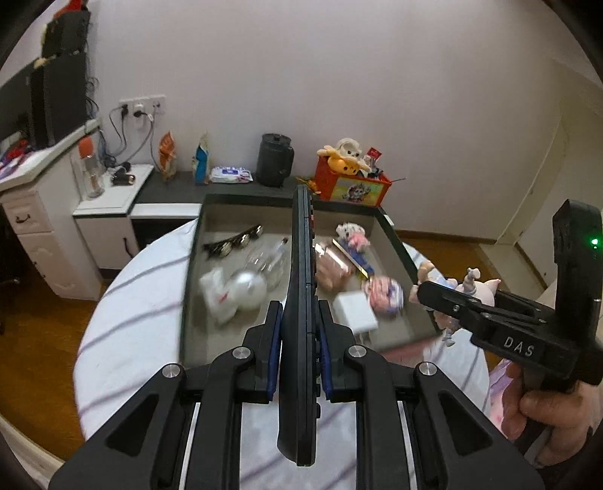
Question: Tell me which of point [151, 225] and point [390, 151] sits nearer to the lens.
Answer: Point [151, 225]

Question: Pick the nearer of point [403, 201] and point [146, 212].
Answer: Point [146, 212]

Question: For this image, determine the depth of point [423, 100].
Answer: 95 cm

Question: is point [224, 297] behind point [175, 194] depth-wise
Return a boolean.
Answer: False

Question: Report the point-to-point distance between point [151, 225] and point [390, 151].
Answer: 126 cm

